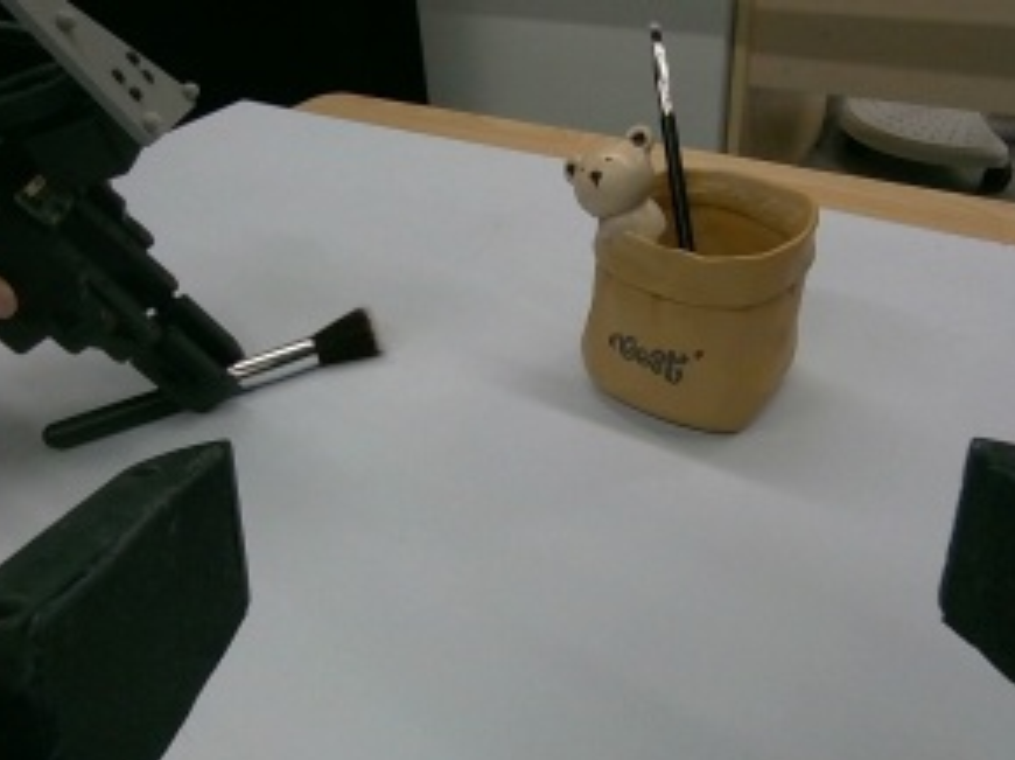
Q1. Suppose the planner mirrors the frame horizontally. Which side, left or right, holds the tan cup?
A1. Left.

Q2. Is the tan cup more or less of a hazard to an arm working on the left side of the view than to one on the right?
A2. Less.

